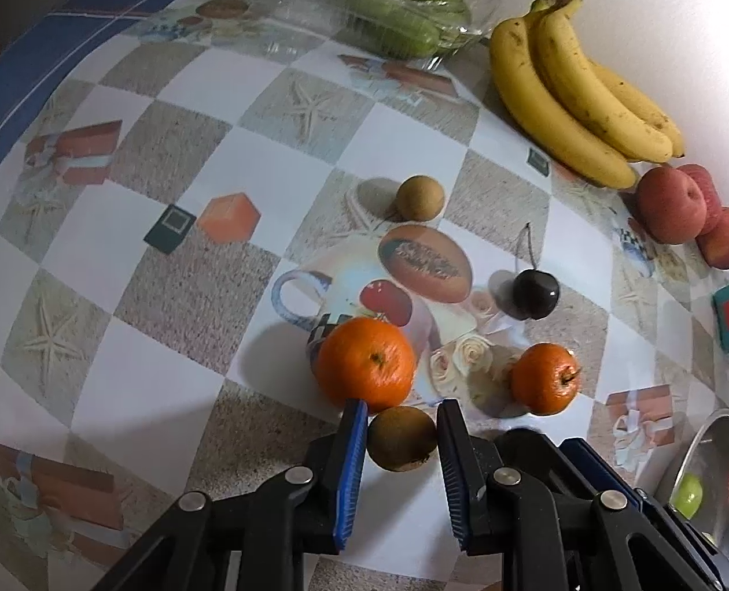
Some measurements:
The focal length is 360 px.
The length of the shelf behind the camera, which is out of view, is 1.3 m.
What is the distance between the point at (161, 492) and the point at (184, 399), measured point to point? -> 46 millimetres
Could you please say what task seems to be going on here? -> The gripper seems to be picking up small pieces of fruit from the table.
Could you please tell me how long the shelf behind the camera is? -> 1.3 m
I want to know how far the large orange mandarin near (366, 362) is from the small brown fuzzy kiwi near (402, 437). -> 30 millimetres
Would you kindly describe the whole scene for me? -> A black two-fingered gripper reaches over a table covered with a checkered cloth printed with starfish and other pictures. Various fruits are spread around, including bananas, orange citrus fruits, a dark cherry-like fruit and some reddish round fruits. Part of a metal bowl is visible at the right edge, and a clear container with something green sits at the top.
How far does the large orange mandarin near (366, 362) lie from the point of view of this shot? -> 128 millimetres
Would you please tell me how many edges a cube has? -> 12 edges
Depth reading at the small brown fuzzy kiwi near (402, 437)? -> 116 millimetres
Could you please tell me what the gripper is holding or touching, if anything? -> A small, round, brown fruit-like object.
